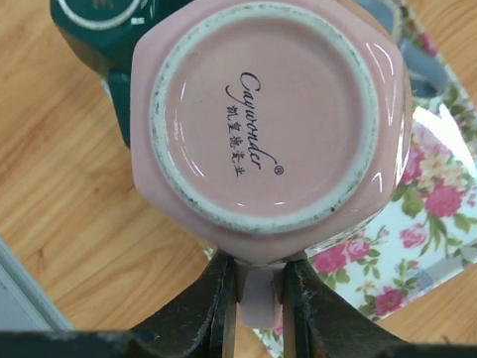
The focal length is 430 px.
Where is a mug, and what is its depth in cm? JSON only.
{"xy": [271, 98], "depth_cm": 8.8}
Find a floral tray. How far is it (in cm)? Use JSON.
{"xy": [457, 212], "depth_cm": 30.8}
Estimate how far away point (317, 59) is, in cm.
8.5
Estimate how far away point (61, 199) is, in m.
0.335
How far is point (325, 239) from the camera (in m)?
0.095
